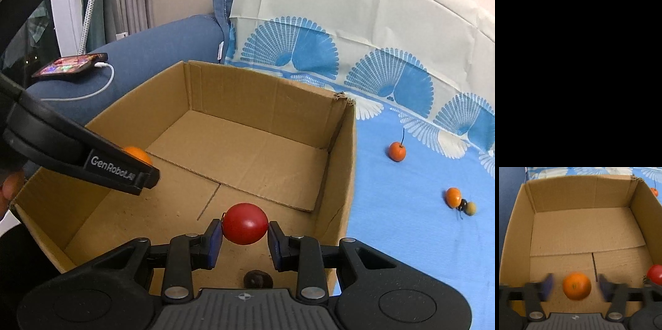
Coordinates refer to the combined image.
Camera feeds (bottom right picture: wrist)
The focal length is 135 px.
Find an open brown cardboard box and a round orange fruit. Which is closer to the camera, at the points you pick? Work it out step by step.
Open brown cardboard box: at (580, 231), depth ~ 31.3 cm
Round orange fruit: at (577, 285), depth ~ 12.2 cm
Comparison: 12.2 < 31.3
Closer to the camera: round orange fruit
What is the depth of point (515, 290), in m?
0.086
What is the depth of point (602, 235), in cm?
30.7
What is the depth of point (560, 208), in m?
0.343
